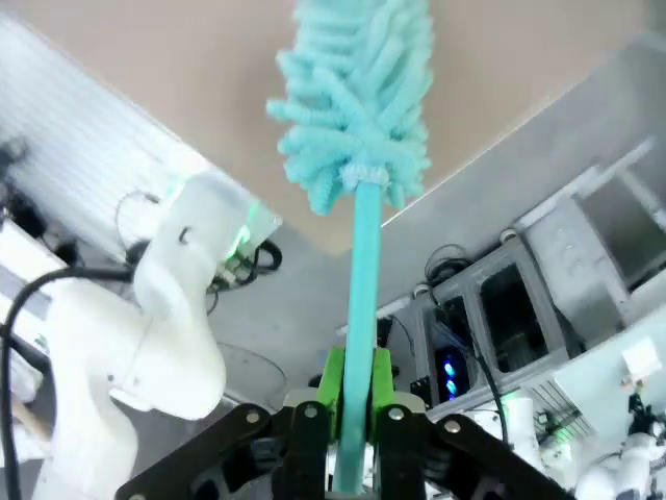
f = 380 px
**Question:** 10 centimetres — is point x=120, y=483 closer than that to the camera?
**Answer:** No.

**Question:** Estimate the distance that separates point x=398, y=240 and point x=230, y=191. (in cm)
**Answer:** Approximately 110.0 centimetres.

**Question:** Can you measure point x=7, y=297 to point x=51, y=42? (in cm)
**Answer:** Approximately 80.6 centimetres.

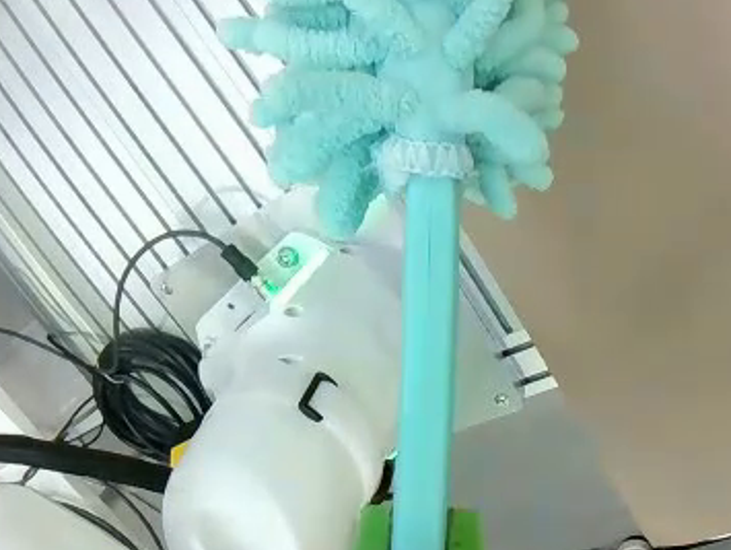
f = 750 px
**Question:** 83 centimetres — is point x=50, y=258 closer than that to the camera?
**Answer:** Yes.

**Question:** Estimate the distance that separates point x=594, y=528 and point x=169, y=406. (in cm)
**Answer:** Approximately 135.8 centimetres.

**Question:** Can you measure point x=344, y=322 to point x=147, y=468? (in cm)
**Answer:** Approximately 16.0 centimetres.

